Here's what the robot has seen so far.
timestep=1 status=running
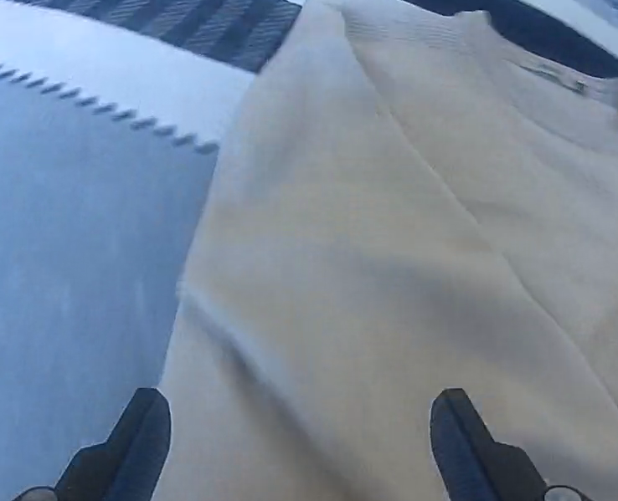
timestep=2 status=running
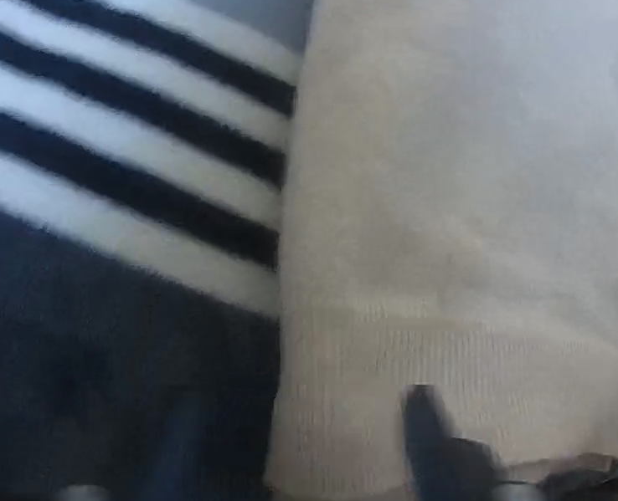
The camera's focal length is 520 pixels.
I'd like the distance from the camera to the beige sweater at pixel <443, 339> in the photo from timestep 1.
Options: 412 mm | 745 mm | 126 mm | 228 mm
228 mm
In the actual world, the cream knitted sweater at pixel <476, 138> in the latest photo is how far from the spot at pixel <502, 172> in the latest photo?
17 mm
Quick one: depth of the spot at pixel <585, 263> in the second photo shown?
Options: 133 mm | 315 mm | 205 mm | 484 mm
205 mm
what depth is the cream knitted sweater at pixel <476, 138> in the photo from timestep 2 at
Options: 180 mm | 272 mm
180 mm
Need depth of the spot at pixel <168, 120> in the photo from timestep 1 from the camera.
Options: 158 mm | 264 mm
264 mm
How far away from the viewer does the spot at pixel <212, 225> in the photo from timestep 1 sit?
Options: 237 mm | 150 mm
237 mm
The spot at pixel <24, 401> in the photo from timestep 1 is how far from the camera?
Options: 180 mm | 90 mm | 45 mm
180 mm
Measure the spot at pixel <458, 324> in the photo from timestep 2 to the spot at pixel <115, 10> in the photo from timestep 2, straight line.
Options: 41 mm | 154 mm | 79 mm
154 mm
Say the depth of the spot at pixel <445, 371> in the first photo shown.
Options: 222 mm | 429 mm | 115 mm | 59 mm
222 mm
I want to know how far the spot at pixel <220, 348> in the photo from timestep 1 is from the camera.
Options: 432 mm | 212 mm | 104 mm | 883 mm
212 mm
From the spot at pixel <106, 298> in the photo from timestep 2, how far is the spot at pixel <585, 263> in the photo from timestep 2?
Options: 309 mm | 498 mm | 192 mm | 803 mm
192 mm
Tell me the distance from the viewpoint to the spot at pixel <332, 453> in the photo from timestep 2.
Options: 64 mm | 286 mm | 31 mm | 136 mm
136 mm
